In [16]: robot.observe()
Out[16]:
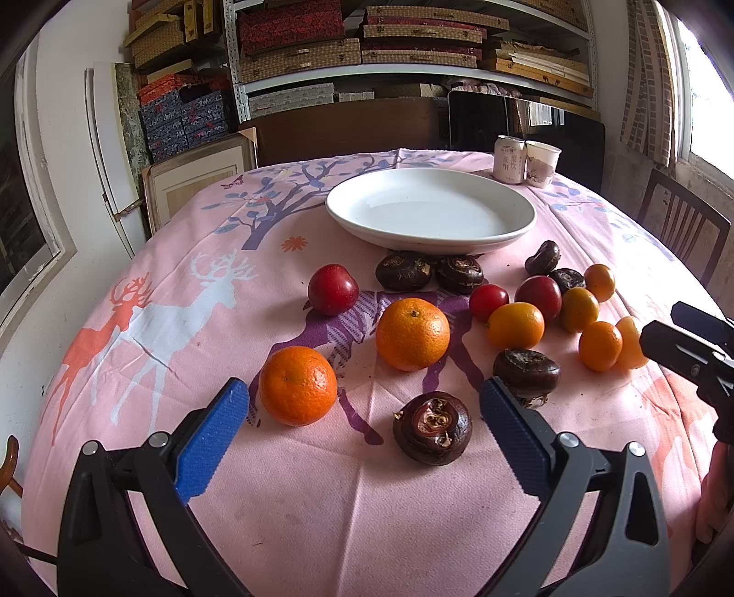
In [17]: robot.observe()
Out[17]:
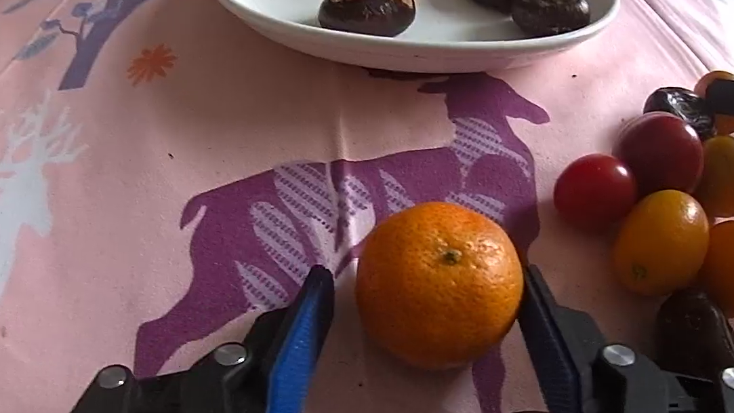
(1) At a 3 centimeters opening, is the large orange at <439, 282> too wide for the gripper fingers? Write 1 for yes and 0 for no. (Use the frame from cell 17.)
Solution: 1
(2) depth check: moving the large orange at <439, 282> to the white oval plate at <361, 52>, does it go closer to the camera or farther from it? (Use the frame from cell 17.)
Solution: farther
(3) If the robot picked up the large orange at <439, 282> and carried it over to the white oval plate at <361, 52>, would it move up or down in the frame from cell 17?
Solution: up
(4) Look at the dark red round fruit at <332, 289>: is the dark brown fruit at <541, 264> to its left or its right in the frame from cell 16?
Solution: right
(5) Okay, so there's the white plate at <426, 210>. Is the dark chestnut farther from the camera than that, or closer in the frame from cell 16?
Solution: closer
